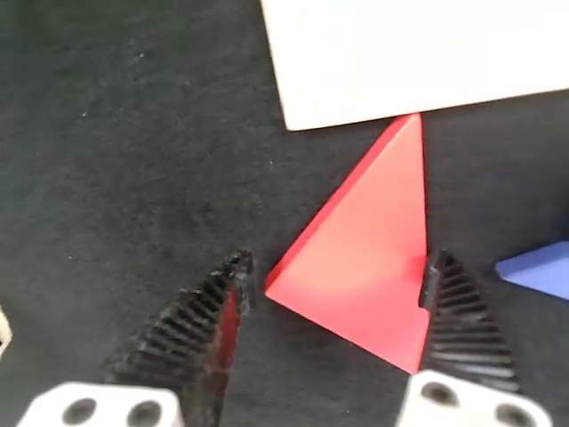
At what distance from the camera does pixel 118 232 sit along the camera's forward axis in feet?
0.453

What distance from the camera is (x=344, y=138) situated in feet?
0.377

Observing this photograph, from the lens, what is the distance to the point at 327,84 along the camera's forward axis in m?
0.107

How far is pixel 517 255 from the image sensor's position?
0.126m

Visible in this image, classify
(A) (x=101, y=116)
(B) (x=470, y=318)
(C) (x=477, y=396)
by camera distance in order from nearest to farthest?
1. (C) (x=477, y=396)
2. (B) (x=470, y=318)
3. (A) (x=101, y=116)

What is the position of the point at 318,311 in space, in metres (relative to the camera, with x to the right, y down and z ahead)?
(0.008, 0.033, 0.136)

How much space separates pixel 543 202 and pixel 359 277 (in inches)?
2.29

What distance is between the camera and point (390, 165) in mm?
112

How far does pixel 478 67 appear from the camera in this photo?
102mm

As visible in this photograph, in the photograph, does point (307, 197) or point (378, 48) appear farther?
point (307, 197)

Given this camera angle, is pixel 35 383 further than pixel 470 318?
Yes

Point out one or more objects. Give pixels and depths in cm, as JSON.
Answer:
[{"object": "red triangle", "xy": [370, 258], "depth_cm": 12.5}]

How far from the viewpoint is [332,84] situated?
0.352 feet

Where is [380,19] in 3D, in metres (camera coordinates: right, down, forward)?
(0.021, -0.048, 0.100)

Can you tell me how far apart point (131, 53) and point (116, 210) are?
0.168 feet

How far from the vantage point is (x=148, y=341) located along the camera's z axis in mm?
91

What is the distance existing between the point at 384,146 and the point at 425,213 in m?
0.026
